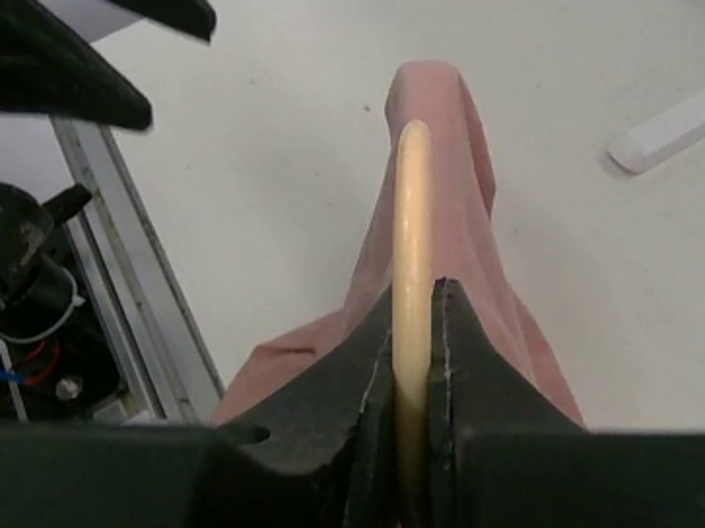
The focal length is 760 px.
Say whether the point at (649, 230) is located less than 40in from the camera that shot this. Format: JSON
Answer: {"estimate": true}
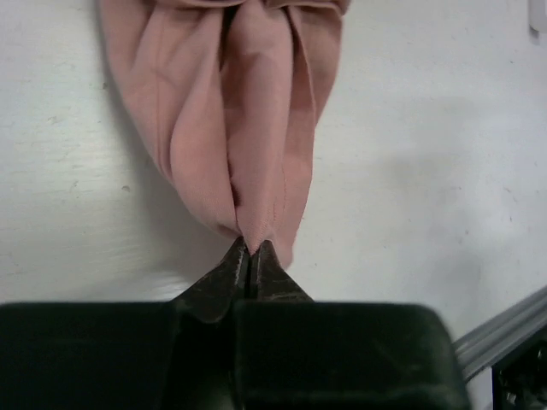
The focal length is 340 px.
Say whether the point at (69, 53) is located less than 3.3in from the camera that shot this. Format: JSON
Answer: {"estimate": false}
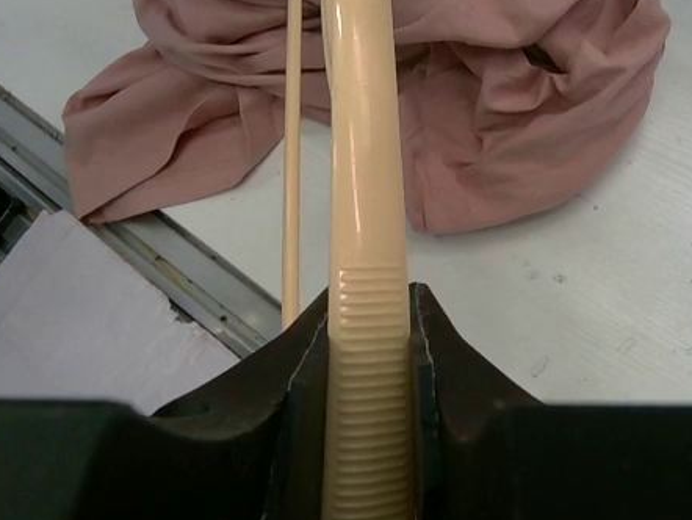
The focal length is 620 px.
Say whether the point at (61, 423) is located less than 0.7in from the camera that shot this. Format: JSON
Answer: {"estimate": false}
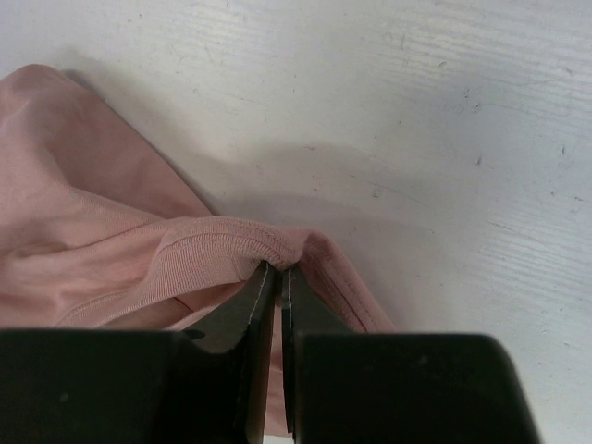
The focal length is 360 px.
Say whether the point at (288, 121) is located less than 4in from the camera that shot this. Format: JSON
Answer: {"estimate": false}
